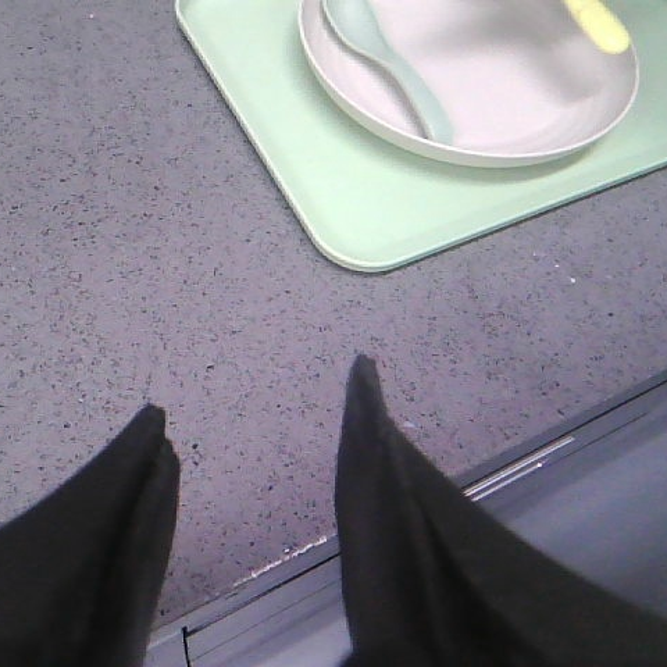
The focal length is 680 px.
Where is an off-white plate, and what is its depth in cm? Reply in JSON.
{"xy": [528, 91], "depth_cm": 46.8}
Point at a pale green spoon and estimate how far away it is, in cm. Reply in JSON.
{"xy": [374, 47], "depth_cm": 47.2}
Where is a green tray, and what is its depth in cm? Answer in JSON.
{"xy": [377, 207], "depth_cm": 40.3}
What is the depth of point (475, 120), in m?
0.448
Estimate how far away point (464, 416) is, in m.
0.340
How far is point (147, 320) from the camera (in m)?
0.353
